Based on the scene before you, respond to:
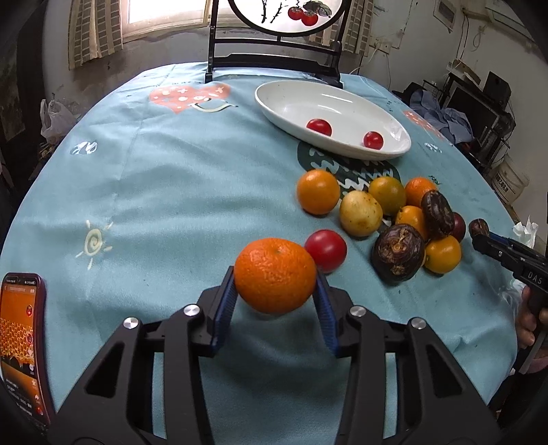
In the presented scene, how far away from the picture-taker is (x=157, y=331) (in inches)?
2.63

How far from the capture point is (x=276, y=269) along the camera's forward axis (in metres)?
0.10

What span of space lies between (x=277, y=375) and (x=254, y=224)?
4.38 inches

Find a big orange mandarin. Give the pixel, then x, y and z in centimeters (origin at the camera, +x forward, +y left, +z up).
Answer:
(275, 276), at (9.6, 0.0, -2.8)

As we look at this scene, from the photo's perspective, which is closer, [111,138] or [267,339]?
[267,339]

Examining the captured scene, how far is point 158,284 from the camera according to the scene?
120 mm

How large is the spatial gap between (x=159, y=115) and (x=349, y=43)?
1061 mm

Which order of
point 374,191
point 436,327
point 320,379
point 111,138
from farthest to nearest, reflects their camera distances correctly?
point 111,138, point 374,191, point 436,327, point 320,379

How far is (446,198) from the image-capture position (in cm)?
23.5

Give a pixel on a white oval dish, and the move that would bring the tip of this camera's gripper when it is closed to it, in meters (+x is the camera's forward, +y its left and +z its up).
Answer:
[298, 103], offset (0.207, -0.044, 0.239)

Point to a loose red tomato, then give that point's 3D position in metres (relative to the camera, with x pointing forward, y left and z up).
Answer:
[325,250], at (0.134, -0.034, -0.022)

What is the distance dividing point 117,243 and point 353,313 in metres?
0.17

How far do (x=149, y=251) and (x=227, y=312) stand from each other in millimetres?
87

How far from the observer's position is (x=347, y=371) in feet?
0.32

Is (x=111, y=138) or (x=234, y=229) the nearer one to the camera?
(x=234, y=229)

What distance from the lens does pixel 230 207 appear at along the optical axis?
0.565 ft

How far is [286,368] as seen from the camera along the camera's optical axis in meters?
0.10

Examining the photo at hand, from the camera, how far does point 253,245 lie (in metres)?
0.11

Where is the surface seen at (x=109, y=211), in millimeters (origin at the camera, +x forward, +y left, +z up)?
(149, 150, 5)

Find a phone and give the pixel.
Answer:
[21, 342]

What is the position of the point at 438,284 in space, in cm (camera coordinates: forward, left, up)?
(14.6, -15.6, -6.4)

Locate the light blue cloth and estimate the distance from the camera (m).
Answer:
[171, 188], 0.175 m
